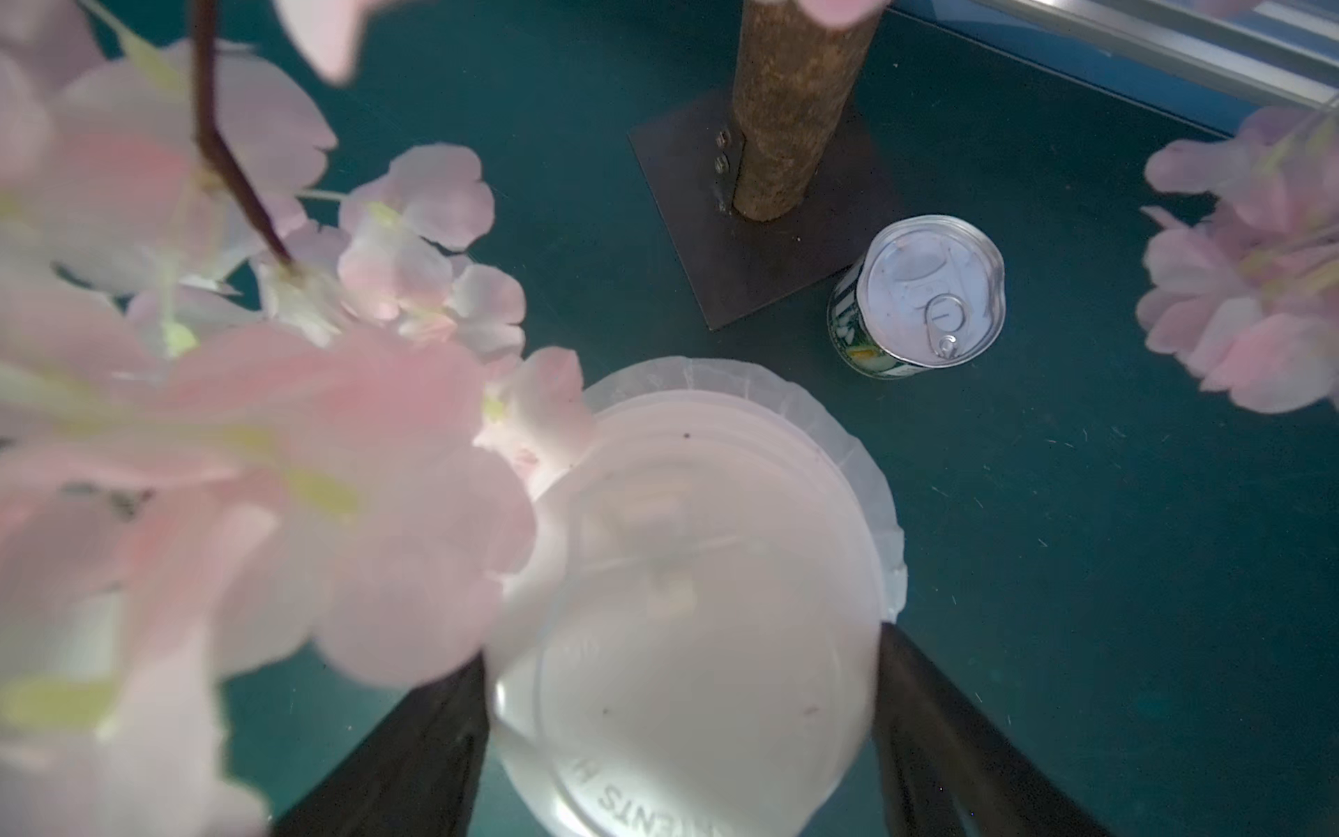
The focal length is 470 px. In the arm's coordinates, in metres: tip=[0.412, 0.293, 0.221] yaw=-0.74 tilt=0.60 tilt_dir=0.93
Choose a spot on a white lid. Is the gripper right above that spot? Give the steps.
White lid: at (681, 652)
Where the gripper would land: (669, 671)
Error right in the image ≈ 0.003 m
Error up in the image ≈ 0.007 m
Image right, in the arm's axes = (cos(yaw), sin(yaw)) = (cos(-0.74), sin(-0.74)) = (0.738, -0.674)
Image up, in the arm's axes = (-sin(yaw), cos(yaw)) = (0.674, 0.738)
Move = error right · image right + error up · image up = 0.003 · (0.738, -0.674) + 0.007 · (0.674, 0.738) = (0.007, 0.003) m
Goal = tip + move = (0.412, 0.293) + (0.007, 0.003) = (0.419, 0.296) m
Length of the move = √(0.007² + 0.003²) = 0.008 m
Lined up (within 0.02 m)? 0.008 < 0.02, so yes
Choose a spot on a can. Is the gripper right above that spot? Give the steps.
Can: at (918, 300)
Where the gripper would land: (669, 671)
Error right in the image ≈ 0.119 m
Error up in the image ≈ 0.121 m
Image right, in the arm's axes = (cos(yaw), sin(yaw)) = (cos(-0.74), sin(-0.74)) = (0.738, -0.674)
Image up, in the arm's axes = (-sin(yaw), cos(yaw)) = (0.674, 0.738)
Move = error right · image right + error up · image up = 0.119 · (0.738, -0.674) + 0.121 · (0.674, 0.738) = (0.169, 0.009) m
Goal = tip + move = (0.412, 0.293) + (0.169, 0.009) = (0.581, 0.302) m
Length of the move = √(0.169² + 0.009²) = 0.169 m
Lined up (within 0.02 m)? 0.169 ≥ 0.02, so no
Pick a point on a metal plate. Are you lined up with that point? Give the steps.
Metal plate: at (750, 263)
Where the gripper would land: (669, 671)
Error right in the image ≈ 0.039 m
Error up in the image ≈ 0.166 m
Image right, in the arm's axes = (cos(yaw), sin(yaw)) = (cos(-0.74), sin(-0.74)) = (0.738, -0.674)
Image up, in the arm's axes = (-sin(yaw), cos(yaw)) = (0.674, 0.738)
Move = error right · image right + error up · image up = 0.039 · (0.738, -0.674) + 0.166 · (0.674, 0.738) = (0.141, 0.096) m
Goal = tip + move = (0.412, 0.293) + (0.141, 0.096) = (0.553, 0.389) m
Length of the move = √(0.141² + 0.096²) = 0.171 m
Lined up (within 0.02 m)? 0.171 ≥ 0.02, so no
